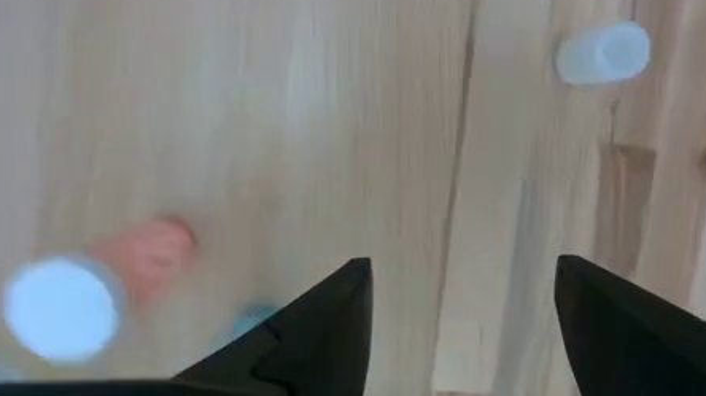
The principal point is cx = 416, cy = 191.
> Taking the point where the gripper's fingers meet when closed as the origin, give the x, y, z location of the small bottle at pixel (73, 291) in millimeters along the camera axes, x right, y down, z forward.
[-95, 6, 17]
